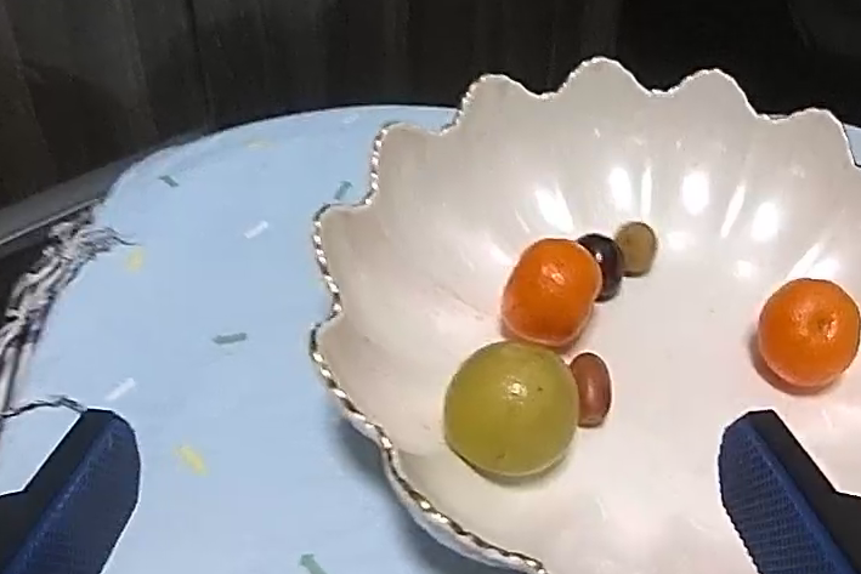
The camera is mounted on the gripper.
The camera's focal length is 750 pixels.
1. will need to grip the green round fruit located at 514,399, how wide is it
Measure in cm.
Around 4.6 cm
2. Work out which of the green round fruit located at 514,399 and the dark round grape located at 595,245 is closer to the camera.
The green round fruit
